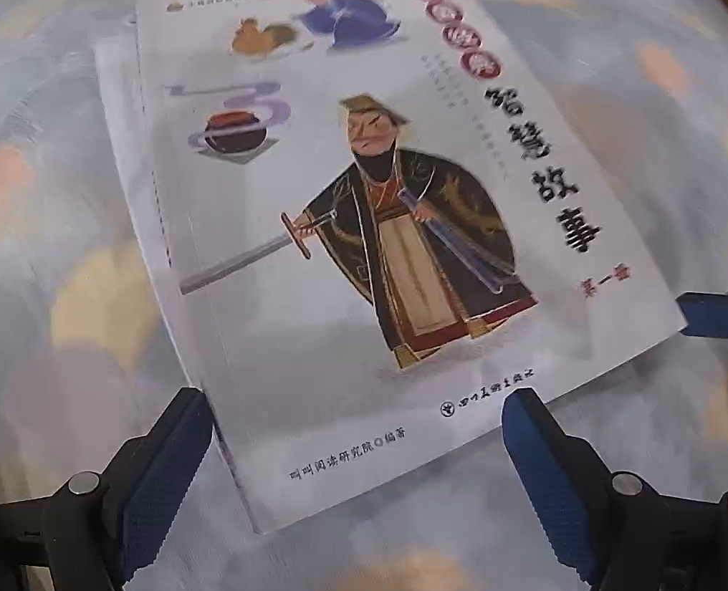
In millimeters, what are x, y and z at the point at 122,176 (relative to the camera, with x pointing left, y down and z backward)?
(95, -46, -150)

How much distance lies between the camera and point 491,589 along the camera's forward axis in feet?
0.442

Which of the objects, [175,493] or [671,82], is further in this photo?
[671,82]

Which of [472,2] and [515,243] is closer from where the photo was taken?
[515,243]

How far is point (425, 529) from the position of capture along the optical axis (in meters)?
0.138

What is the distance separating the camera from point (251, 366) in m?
0.142

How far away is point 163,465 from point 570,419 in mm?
143

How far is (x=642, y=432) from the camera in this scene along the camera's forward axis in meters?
0.158

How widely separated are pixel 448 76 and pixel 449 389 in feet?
0.456

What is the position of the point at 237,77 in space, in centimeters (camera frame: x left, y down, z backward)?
(5.5, -9.4, -16.8)

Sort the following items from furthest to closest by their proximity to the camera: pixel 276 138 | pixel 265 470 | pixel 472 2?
pixel 472 2
pixel 276 138
pixel 265 470

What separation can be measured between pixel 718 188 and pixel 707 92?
0.096 meters

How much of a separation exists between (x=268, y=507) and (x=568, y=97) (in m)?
0.231

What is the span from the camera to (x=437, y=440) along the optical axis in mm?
145

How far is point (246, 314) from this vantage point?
0.146 metres

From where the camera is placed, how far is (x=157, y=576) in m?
0.119

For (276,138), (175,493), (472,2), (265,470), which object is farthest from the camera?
(472,2)

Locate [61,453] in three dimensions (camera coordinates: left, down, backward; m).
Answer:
(0.107, 0.058, -0.123)

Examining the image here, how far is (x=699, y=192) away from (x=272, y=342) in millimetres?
245

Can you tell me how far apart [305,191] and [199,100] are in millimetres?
64

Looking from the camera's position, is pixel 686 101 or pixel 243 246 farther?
pixel 686 101

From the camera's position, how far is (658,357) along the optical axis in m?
0.168

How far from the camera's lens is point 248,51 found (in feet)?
0.566
